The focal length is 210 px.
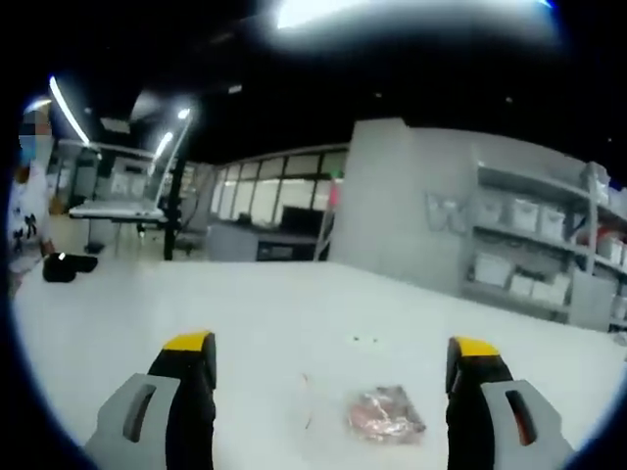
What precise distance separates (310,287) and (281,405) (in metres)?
0.43

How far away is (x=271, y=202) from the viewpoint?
430.8 cm

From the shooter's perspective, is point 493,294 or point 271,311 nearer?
point 271,311

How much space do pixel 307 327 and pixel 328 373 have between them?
0.401ft

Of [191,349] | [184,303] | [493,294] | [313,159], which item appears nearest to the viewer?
[191,349]

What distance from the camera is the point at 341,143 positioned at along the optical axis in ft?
10.72

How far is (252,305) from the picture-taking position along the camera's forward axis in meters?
0.38

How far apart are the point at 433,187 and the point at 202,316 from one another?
7.742ft

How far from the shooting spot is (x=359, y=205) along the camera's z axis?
252.8 centimetres

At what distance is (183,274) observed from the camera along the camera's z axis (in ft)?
1.39

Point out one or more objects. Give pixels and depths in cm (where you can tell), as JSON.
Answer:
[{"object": "white table", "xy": [274, 323], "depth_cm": 32.5}, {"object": "person", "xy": [30, 196]}, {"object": "clear resealable bag", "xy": [384, 415]}]

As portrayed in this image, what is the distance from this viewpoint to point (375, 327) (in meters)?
0.38

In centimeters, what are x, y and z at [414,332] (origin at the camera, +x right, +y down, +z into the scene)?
(18.6, 18.6, 37.1)

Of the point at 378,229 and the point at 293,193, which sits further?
the point at 293,193

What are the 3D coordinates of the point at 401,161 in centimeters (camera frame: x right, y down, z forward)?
(92.2, -98.1, 224.9)

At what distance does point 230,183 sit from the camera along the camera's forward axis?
5029 mm

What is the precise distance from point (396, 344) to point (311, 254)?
239.4 cm

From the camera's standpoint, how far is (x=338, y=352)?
275 millimetres
